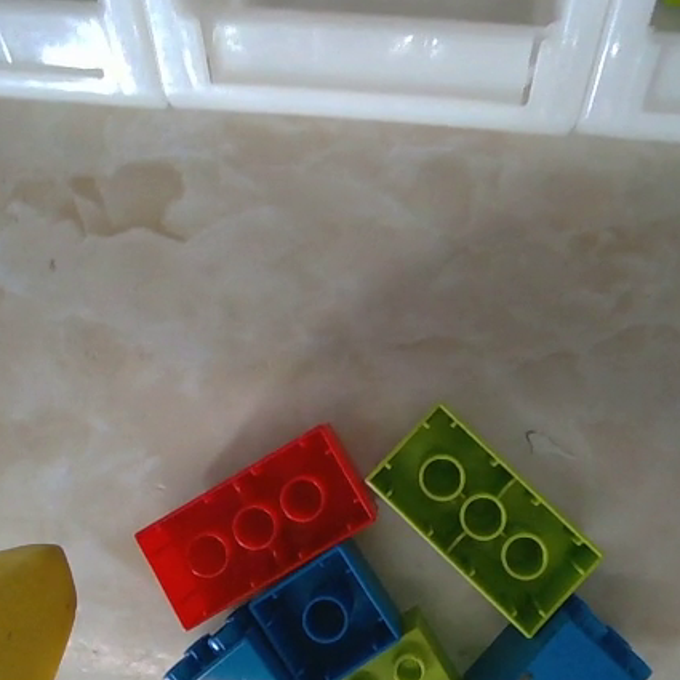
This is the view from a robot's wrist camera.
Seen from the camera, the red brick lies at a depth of 18 cm.
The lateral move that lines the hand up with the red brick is 4 cm left.
